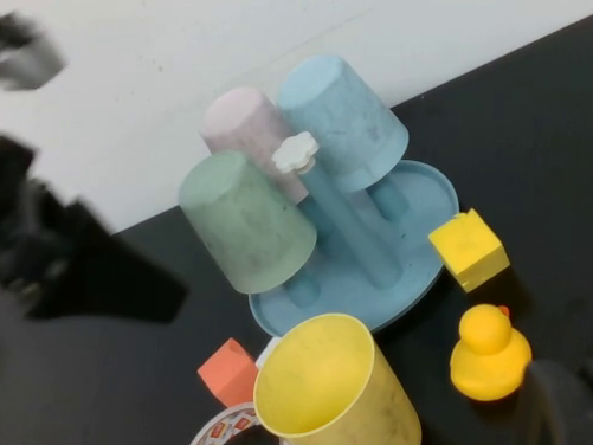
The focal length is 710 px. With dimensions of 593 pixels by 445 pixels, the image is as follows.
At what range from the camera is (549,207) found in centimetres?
41.5

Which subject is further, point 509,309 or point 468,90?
point 468,90

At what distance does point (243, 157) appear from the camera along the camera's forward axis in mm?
406

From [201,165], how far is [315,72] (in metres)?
0.089

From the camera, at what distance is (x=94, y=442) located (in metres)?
0.489

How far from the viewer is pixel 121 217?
676 millimetres

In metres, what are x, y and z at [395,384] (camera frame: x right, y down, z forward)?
(0.048, 0.078, 0.346)

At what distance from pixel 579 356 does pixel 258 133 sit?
0.701 feet

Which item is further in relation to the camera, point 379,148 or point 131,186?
point 131,186

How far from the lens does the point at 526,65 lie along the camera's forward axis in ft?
1.685

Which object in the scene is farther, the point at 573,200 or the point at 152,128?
the point at 152,128

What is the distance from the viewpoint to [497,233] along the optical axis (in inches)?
16.61

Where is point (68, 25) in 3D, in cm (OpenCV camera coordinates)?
(-17.2, -14.8, 53.4)

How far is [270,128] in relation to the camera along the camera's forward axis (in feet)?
1.421

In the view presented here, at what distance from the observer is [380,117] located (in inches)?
17.36

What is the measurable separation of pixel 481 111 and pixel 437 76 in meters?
0.067

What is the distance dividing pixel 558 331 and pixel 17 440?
1.301 ft

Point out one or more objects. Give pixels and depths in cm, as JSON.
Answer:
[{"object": "pinkish cup", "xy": [243, 120], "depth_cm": 43.0}, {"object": "light blue cup", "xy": [341, 122], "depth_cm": 42.5}, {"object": "pale green cup", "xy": [246, 223], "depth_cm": 39.8}]
